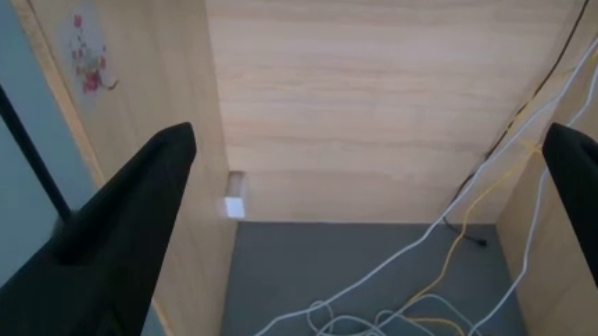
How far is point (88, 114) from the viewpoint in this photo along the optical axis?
438 millimetres

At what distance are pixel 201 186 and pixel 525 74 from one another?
670mm

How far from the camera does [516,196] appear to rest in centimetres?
115.3

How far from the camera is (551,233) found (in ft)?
3.31

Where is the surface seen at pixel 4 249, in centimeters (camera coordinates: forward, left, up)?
(132.1, 76.6, -21.3)

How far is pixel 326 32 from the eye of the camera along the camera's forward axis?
0.86 meters

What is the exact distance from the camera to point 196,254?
0.85 meters

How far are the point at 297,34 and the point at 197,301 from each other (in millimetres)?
518

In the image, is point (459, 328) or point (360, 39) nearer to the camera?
point (360, 39)

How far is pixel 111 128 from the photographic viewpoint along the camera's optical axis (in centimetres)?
48.5

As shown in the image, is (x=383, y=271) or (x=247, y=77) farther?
(x=383, y=271)

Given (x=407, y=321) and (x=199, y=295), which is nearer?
(x=199, y=295)

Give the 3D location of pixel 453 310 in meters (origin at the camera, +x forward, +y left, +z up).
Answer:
(1.135, -0.383, -0.353)

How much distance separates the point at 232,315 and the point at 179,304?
41.2 cm

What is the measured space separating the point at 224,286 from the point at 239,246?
0.457ft

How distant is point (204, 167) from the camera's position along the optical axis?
2.898ft

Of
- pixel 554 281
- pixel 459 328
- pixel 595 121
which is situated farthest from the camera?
pixel 459 328

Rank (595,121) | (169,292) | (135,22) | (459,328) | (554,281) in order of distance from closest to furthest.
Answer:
(135,22)
(169,292)
(595,121)
(554,281)
(459,328)

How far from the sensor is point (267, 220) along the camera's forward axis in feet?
4.20

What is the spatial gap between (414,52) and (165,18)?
0.47 metres

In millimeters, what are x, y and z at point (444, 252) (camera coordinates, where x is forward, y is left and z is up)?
(1233, -394, -228)

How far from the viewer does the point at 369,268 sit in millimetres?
1208

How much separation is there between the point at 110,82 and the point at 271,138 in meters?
0.60
